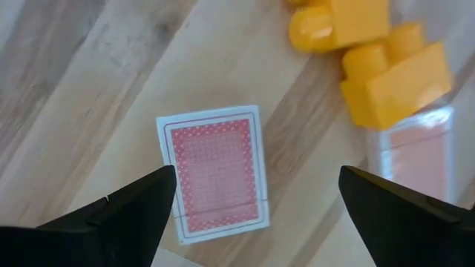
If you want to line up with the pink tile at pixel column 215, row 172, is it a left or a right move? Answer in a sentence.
For alignment with the pink tile at pixel column 215, row 172, the direction of travel is left.
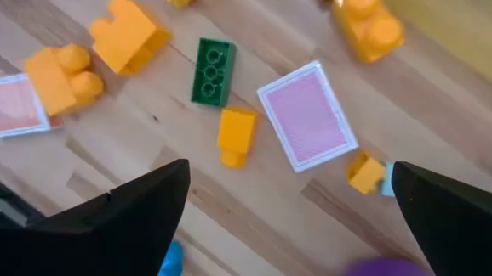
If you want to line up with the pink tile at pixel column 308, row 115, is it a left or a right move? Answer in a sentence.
For alignment with the pink tile at pixel column 308, row 115, the direction of travel is right.
